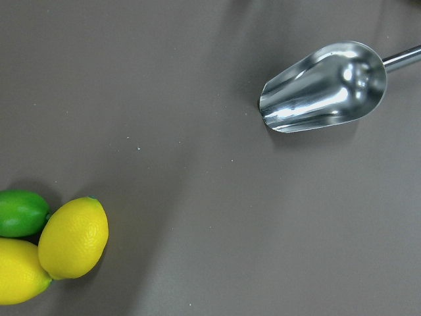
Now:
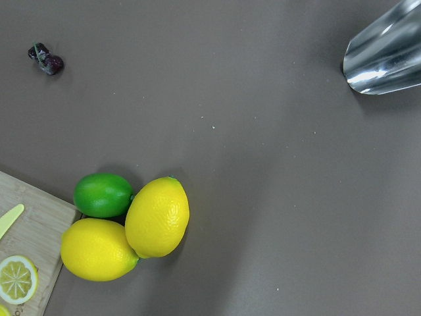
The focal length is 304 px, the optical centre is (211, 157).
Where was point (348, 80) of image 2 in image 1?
[263, 116]
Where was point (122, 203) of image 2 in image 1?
[36, 223]
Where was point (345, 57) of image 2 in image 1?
[262, 96]
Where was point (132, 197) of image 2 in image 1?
[48, 217]
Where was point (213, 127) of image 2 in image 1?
[138, 148]
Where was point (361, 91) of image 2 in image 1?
[273, 128]
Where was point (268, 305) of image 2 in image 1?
out of view
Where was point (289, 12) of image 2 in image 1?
[217, 47]
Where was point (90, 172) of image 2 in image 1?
[2, 186]
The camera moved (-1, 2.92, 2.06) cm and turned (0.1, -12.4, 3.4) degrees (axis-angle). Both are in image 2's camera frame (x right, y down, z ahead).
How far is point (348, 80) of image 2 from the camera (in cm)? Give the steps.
Same point in image 1: (263, 116)
Lens distortion: small
Corrected for the turn = (263, 116) rotated by (-0.1, 12.4, -3.4) degrees = (332, 109)
Disparity in y = 109 - 80 = 29 px
Pixels from centre = 109 - 157 = -48 px
Depth = (focal length × move down - pixels from centre × move ahead) / disparity = (304 × 2.92 - (-48) × 2.06) / 29 = (887.68 - (-98.88)) / 29 = 986.56 / 29 = 34.0 cm
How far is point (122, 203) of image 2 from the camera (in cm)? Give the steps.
Same point in image 1: (36, 223)
Lens distortion: small
Corrected for the turn = (36, 223) rotated by (-0.1, 12.4, -3.4) degrees = (119, 225)
Disparity in y = 225 - 203 = 22 px
Pixels from centre = 225 - 157 = 68 px
Depth = (focal length × move down - pixels from centre × move ahead) / disparity = (304 × 2.92 - 68 × 2.06) / 22 = (887.68 - 140.08) / 22 = 747.6 / 22 = 34.0 cm
